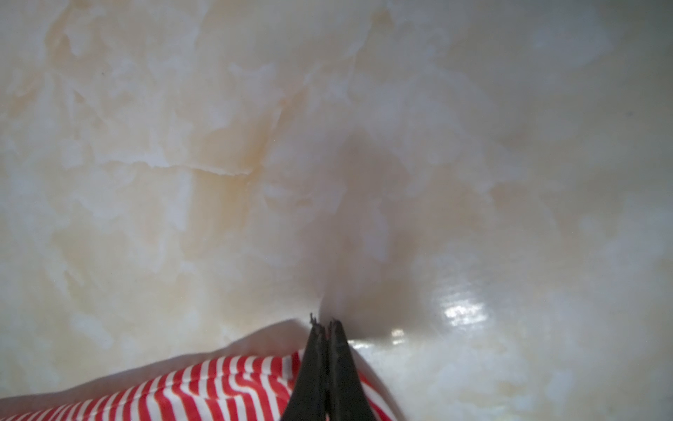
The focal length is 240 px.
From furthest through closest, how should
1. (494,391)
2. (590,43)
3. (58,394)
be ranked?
1. (58,394)
2. (494,391)
3. (590,43)

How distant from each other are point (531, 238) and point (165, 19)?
0.152m

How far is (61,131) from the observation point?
0.106m

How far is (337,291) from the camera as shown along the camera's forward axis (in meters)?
0.096

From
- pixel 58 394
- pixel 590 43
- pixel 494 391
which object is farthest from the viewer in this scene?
pixel 58 394

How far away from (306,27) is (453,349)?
124 mm

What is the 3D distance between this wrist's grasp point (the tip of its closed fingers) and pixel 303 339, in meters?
0.013

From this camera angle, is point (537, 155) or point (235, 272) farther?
point (235, 272)

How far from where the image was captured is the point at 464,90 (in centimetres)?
7.7

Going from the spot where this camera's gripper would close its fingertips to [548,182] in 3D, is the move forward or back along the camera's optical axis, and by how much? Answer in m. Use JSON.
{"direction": "back", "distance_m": 0.018}

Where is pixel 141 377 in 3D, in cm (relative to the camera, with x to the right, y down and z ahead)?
(-9.6, 8.5, 12.2)

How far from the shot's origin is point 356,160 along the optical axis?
0.086 m

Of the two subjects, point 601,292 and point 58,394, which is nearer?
point 601,292

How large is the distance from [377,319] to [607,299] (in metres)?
0.077

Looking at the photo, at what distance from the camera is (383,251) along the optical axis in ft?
0.295

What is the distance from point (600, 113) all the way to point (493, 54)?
36mm

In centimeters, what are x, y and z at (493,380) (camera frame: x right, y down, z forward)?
(6.3, 6.4, 9.0)

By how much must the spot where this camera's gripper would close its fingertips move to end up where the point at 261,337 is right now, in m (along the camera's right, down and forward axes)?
(-0.029, 0.007, 0.011)

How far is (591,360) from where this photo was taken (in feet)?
0.273

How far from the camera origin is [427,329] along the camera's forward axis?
9.2 centimetres

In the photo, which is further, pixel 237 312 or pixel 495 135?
pixel 237 312

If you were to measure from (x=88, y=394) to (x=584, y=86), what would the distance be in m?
0.255

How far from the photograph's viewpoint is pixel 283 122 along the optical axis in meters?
0.088

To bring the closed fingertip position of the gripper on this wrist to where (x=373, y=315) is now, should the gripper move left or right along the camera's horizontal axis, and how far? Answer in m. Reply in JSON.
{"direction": "right", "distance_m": 0.019}

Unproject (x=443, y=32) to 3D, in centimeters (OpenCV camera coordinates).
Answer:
(3.7, -5.0, 7.5)

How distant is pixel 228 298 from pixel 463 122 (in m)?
0.113

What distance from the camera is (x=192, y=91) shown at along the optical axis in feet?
0.303
